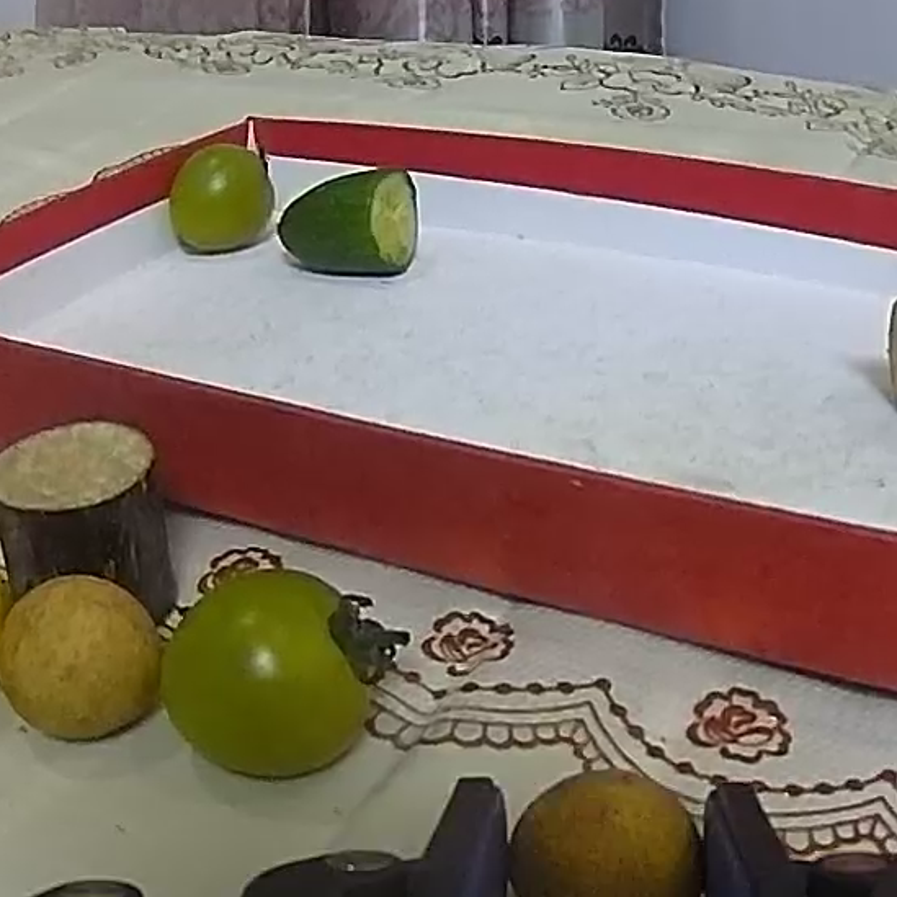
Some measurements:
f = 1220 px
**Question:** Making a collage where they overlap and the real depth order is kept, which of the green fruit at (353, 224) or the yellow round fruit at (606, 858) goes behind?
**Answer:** the green fruit

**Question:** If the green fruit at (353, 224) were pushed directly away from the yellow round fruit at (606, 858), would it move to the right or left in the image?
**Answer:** left

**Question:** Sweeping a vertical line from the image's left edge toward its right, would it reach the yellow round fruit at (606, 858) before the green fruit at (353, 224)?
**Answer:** no

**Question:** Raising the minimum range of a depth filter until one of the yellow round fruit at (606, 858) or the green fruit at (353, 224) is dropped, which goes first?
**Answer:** the yellow round fruit

